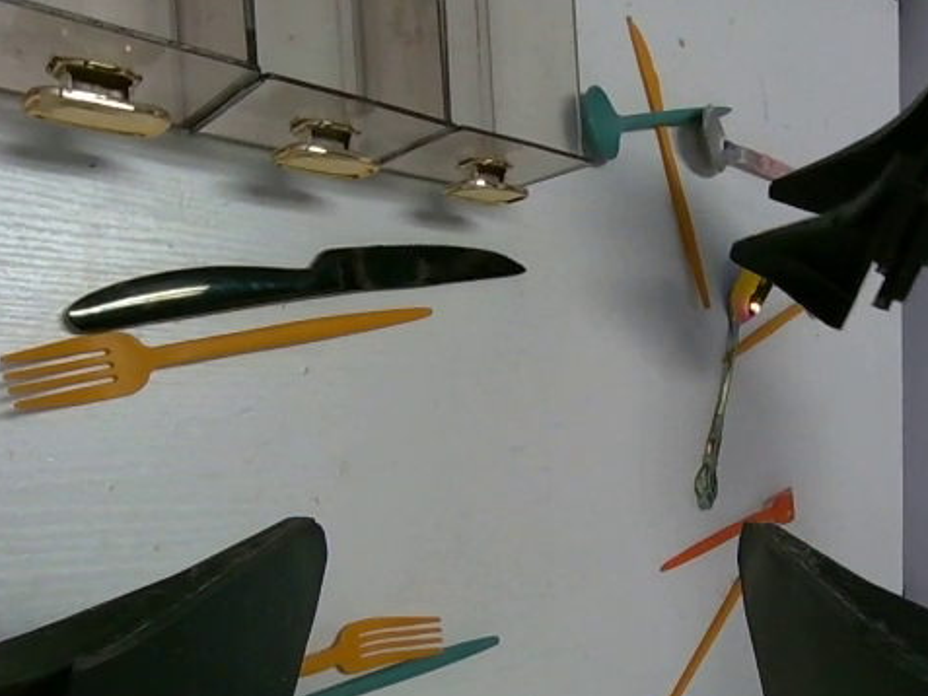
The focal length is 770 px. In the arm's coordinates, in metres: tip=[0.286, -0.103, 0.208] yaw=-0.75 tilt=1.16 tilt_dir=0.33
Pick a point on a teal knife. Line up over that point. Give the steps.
Teal knife: pixel (378, 679)
Spot straight below the gripper: (162, 517)
Error right in the image ≈ 0.096 m
Error up in the image ≈ -0.076 m
Image right, in the arm's axes = (cos(yaw), sin(yaw)) = (cos(-0.75), sin(-0.75)) = (0.732, -0.682)
Image up, in the arm's axes = (-sin(yaw), cos(yaw)) = (0.682, 0.732)
Move = error right × image right + error up × image up = 0.096 × (0.732, -0.682) + (-0.076) × (0.682, 0.732) = (0.018, -0.121) m
New position = tip + move = (0.286, -0.103) + (0.018, -0.121) = (0.304, -0.224) m
Distance to move = √(0.018² + (-0.121)²) = 0.122 m
Already lined up (within 0.02 m)? 0.122 ≥ 0.02, so no
